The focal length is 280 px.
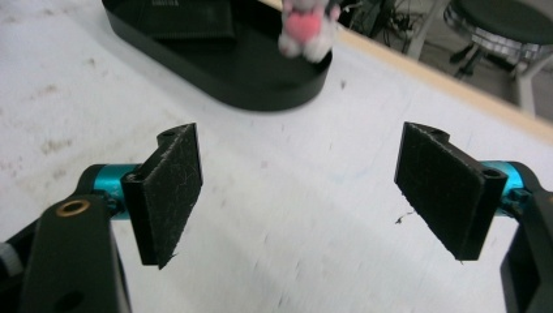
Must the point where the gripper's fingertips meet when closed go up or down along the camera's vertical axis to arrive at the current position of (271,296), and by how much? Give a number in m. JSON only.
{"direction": "down", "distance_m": 0.084}

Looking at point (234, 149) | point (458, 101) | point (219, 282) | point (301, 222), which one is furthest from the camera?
point (458, 101)

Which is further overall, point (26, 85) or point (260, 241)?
point (26, 85)

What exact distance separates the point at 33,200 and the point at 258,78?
0.22m

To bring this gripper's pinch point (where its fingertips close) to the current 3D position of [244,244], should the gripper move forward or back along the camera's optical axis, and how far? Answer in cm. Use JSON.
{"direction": "forward", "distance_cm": 8.7}

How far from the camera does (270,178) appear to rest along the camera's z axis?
0.774ft

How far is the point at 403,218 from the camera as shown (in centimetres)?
22.8

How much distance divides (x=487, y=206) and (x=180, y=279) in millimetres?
171

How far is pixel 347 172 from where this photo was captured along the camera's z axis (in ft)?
0.82

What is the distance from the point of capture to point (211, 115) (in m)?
0.27

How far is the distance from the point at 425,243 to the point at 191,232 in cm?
17.7

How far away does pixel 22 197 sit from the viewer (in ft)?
0.66

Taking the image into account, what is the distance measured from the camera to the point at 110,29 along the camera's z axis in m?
0.34

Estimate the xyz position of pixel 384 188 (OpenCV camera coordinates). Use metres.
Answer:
(0.093, 0.028, 0.244)

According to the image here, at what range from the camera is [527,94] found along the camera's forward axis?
1.41 metres

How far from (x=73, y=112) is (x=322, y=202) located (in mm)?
234

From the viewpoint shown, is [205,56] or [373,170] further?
[205,56]

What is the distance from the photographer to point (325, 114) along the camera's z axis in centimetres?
29.2

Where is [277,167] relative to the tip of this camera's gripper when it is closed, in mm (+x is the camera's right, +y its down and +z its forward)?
(-8, 3, 131)

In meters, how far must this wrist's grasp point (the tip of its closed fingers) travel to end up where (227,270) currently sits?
0.11

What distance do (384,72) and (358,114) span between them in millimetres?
94

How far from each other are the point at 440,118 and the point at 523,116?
13.7 centimetres

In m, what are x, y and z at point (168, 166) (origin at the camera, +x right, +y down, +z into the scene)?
(-0.031, 0.003, 0.083)

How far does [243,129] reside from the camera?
0.870ft

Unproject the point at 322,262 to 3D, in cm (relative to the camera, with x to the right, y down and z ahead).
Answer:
(3.3, 7.5, 19.9)

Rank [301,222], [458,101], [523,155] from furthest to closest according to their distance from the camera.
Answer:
[458,101] → [523,155] → [301,222]
